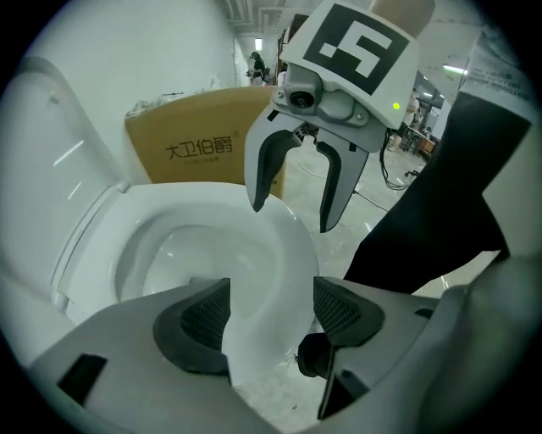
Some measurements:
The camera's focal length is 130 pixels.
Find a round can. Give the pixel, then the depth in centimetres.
I'd need a view that shows the round can, and this one doesn't.
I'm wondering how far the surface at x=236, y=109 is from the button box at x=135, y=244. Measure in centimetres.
There isn't a button box in this view.
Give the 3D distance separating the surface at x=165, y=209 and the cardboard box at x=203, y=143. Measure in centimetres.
39.6 cm
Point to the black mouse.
This photo doesn't show any black mouse.
